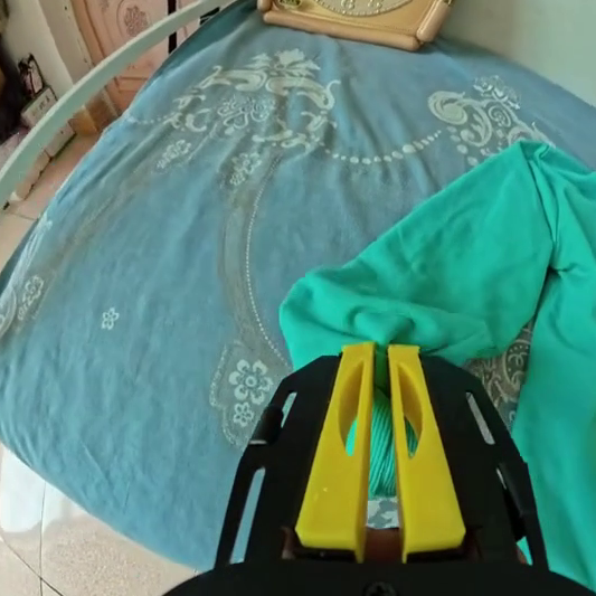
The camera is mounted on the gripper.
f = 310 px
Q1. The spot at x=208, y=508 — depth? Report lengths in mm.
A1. Close to 281 mm.

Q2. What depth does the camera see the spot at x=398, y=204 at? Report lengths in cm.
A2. I'd say 41.2 cm.

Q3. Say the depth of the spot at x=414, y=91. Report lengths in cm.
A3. Estimated at 52.2 cm.

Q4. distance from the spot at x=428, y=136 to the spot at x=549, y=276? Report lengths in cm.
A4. approx 29.9 cm

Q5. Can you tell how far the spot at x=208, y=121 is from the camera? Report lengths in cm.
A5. Its depth is about 50.7 cm.

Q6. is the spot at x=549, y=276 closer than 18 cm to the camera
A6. no

